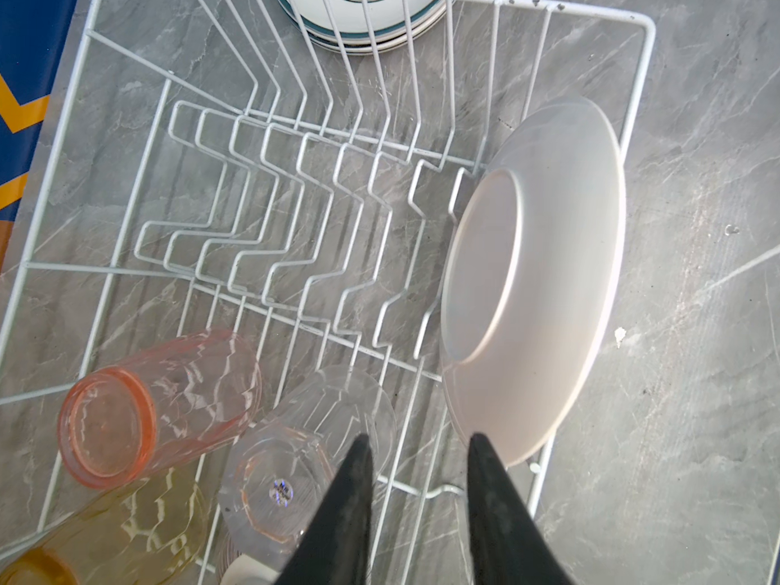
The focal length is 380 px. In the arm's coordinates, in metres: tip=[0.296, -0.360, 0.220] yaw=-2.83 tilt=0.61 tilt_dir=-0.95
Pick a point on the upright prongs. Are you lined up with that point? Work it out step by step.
Upright prongs: pixel (274, 203)
Going straight down, the gripper lands at: (473, 342)
Gap right in the picture ≈ -0.170 m
Gap up in the picture ≈ 0.111 m
Picture right, in the arm's axes = (cos(yaw), sin(yaw)) = (cos(-2.83), sin(-2.83)) = (-0.952, -0.307)
Picture up, in the arm's axes = (-sin(yaw), cos(yaw)) = (0.307, -0.952)
Move = gap right · picture right + gap up · picture up = -0.170 · (-0.952, -0.307) + 0.111 · (0.307, -0.952) = (0.196, -0.053) m
New position = tip + move = (0.296, -0.360) + (0.196, -0.053) = (0.492, -0.413) m
Distance to move = √(0.196² + (-0.053)²) = 0.203 m
Lined up (within 0.02 m)? 0.203 ≥ 0.02, so no
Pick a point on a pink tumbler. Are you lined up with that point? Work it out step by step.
Pink tumbler: pixel (157, 406)
Going straight down, the gripper lands at: (473, 342)
Gap right in the picture ≈ -0.173 m
Gap up in the picture ≈ -0.023 m
Picture right, in the arm's axes = (cos(yaw), sin(yaw)) = (cos(-2.83), sin(-2.83)) = (-0.952, -0.307)
Picture up, in the arm's axes = (-sin(yaw), cos(yaw)) = (0.307, -0.952)
Move = gap right · picture right + gap up · picture up = -0.173 · (-0.952, -0.307) + (-0.023) · (0.307, -0.952) = (0.158, 0.075) m
New position = tip + move = (0.296, -0.360) + (0.158, 0.075) = (0.454, -0.285) m
Distance to move = √(0.158² + 0.075²) = 0.175 m
Lined up (within 0.02 m)? 0.175 ≥ 0.02, so no
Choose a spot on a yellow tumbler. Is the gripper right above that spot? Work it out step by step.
Yellow tumbler: pixel (128, 535)
Going straight down, the gripper lands at: (473, 342)
Gap right in the picture ≈ -0.221 m
Gap up in the picture ≈ -0.109 m
Picture right, in the arm's axes = (cos(yaw), sin(yaw)) = (cos(-2.83), sin(-2.83)) = (-0.952, -0.307)
Picture up, in the arm's axes = (-sin(yaw), cos(yaw)) = (0.307, -0.952)
Move = gap right · picture right + gap up · picture up = -0.221 · (-0.952, -0.307) + (-0.109) · (0.307, -0.952) = (0.177, 0.172) m
New position = tip + move = (0.296, -0.360) + (0.177, 0.172) = (0.473, -0.188) m
Distance to move = √(0.177² + 0.172²) = 0.247 m
Lined up (within 0.02 m)? 0.247 ≥ 0.02, so no
